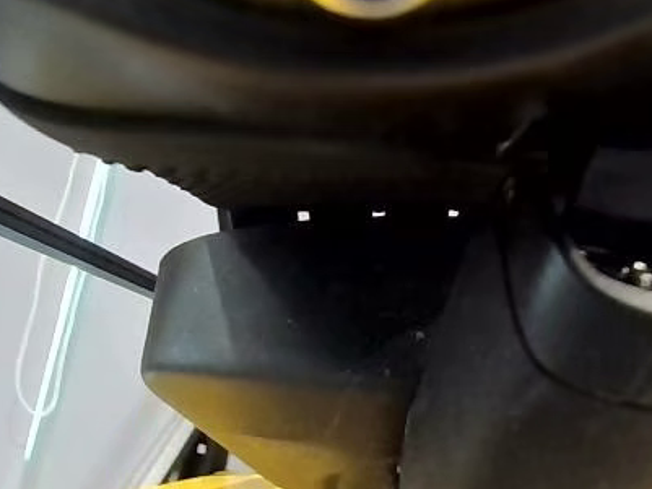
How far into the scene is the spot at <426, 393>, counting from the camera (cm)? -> 7.6 centimetres.
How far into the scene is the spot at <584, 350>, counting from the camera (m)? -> 0.056 metres.
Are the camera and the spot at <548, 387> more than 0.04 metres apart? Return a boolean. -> True
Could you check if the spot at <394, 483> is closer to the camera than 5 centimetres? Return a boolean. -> False
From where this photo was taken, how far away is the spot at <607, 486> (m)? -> 0.061 metres.
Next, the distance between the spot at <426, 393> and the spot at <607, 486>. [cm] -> 2.9 centimetres.
